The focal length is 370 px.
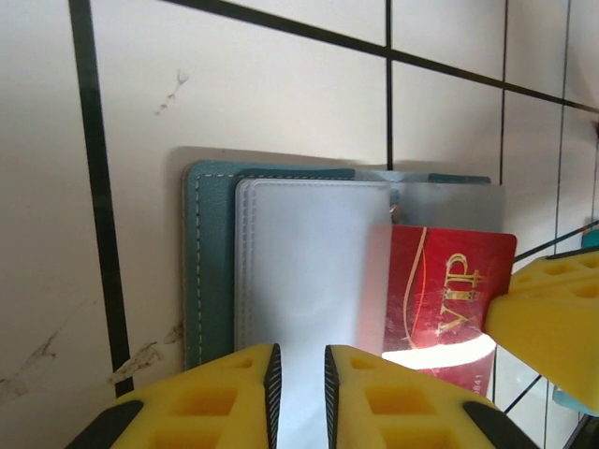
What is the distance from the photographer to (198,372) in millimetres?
75

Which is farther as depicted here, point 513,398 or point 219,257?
point 513,398

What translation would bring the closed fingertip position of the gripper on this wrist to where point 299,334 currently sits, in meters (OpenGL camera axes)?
(-0.001, 0.004, -0.011)

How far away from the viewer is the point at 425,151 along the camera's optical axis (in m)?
0.154

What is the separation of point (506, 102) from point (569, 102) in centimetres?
11.1

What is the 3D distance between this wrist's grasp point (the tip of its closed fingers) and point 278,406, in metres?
0.016

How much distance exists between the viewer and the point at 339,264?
4.27 inches

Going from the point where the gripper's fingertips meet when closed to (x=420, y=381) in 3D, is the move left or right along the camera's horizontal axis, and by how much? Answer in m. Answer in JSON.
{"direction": "right", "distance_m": 0.022}

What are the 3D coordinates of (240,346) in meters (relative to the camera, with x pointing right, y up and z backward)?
(-0.015, -0.031, -0.095)

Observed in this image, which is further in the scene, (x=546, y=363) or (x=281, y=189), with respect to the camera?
(x=546, y=363)

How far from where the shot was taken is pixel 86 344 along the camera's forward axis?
0.079 metres

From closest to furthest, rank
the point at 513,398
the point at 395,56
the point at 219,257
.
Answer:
the point at 219,257, the point at 395,56, the point at 513,398

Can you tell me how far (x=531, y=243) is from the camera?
0.787ft

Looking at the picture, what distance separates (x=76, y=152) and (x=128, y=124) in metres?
0.012

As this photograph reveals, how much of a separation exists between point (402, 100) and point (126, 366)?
0.127 meters

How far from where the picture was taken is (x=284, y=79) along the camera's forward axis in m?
0.106

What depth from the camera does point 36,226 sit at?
0.234ft

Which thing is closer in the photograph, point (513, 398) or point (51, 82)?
point (51, 82)

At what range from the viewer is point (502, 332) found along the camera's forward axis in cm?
12.7

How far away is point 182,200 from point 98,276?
25 mm

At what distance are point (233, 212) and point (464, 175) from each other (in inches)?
5.08

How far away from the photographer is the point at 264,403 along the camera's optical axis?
68 millimetres

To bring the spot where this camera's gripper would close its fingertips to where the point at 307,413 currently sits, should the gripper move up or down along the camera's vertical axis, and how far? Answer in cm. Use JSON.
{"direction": "down", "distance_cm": 2.2}

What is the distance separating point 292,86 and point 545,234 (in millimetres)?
235

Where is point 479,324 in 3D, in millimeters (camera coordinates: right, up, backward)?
(66, -35, -133)

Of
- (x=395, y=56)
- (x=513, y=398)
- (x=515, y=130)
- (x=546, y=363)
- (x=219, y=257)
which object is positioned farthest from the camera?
(x=513, y=398)

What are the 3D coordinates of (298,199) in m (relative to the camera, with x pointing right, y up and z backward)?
(0.000, 0.007, -0.097)
